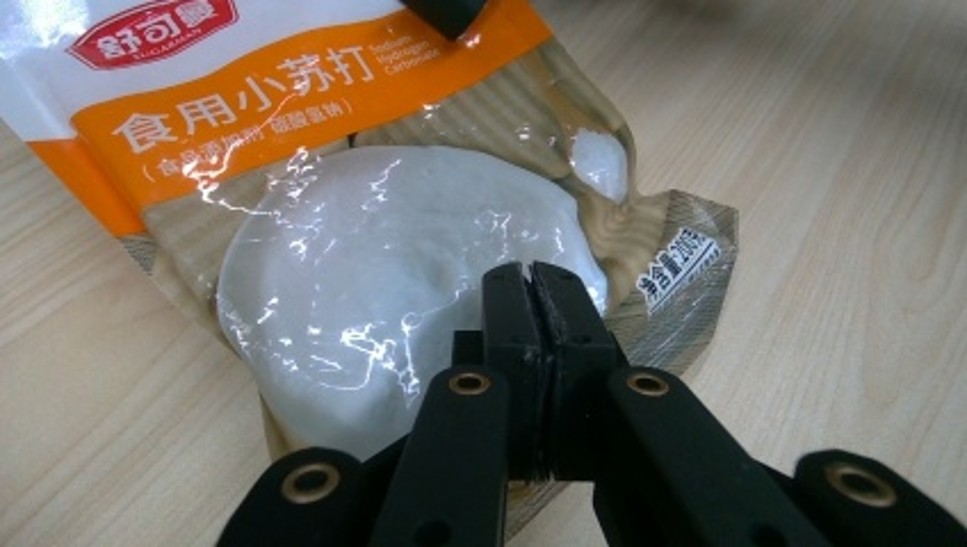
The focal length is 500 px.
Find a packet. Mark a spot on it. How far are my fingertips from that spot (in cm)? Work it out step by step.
Where the fingertips would meet: pixel (525, 306), depth ≈ 11.4 cm
Packet: pixel (210, 110), depth ≈ 13.1 cm
Ahead = object depth - fingertip depth = 13.1 - 11.4 = 1.7 cm
Right of the fingertips ≈ -8.2 cm
Down from the fingertips ≈ -5.1 cm
Straight-line distance = sqrt(ahead^2 + right^2 + down^2) = sqrt(1.7^2 + (-8.2)^2 + (-5.1)^2) = 9.8 cm
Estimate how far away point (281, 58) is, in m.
0.14
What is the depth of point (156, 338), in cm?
13.5
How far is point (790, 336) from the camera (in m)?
0.15
